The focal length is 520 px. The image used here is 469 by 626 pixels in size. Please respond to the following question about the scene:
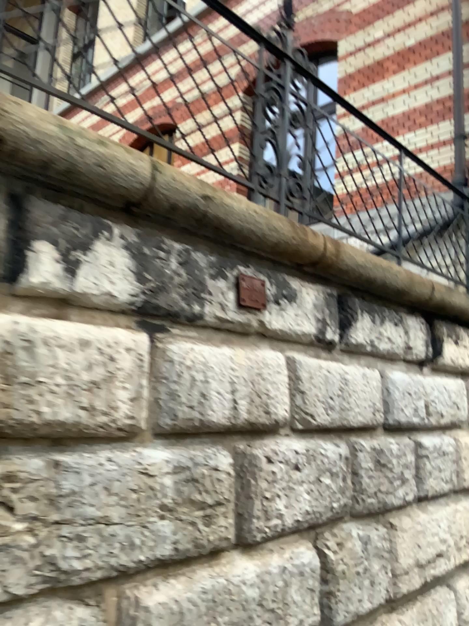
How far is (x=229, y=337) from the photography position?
237 cm

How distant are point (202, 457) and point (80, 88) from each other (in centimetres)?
149

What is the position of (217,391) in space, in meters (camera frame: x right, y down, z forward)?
(-0.07, 0.35, 2.14)

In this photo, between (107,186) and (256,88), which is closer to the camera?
(107,186)

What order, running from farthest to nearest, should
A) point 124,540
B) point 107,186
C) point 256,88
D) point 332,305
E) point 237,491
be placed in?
point 332,305
point 256,88
point 237,491
point 107,186
point 124,540

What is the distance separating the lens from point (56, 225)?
68.3 inches

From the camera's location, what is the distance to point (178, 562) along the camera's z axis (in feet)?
6.28

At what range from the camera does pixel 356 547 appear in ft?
8.69

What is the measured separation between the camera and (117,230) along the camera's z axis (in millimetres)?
1923

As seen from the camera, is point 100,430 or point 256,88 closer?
point 100,430

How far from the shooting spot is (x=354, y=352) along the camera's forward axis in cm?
310

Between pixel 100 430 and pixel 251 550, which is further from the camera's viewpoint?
pixel 251 550

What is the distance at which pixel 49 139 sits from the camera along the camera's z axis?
163 centimetres

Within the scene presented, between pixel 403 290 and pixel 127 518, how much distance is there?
2259 millimetres

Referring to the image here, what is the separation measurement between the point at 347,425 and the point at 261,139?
1613 millimetres

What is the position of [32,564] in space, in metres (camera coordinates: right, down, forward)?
(-0.58, 0.74, 1.48)

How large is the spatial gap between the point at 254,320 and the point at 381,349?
4.09 feet

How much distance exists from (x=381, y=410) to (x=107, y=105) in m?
2.28

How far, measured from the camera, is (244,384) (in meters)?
2.24

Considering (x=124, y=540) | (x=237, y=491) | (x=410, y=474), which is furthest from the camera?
(x=410, y=474)

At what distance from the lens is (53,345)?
5.39ft

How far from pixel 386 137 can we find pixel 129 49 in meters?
2.13

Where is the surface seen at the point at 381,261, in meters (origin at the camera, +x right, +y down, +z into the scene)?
(0.90, -0.27, 3.15)
